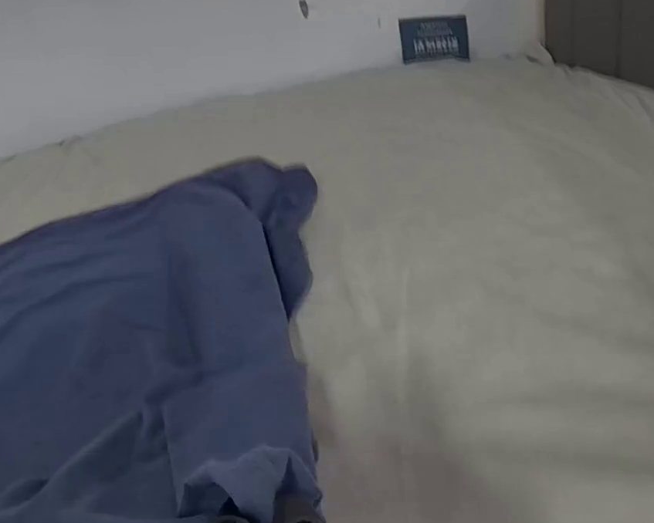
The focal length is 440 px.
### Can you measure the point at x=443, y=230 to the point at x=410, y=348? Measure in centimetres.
14.2 centimetres

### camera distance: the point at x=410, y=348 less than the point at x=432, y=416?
no

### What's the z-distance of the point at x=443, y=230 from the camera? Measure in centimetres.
38.6 centimetres

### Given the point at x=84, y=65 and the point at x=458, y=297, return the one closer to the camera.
the point at x=458, y=297

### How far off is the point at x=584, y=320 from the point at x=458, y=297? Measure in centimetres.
9.5 centimetres

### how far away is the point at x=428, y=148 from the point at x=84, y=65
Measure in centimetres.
94.7 centimetres

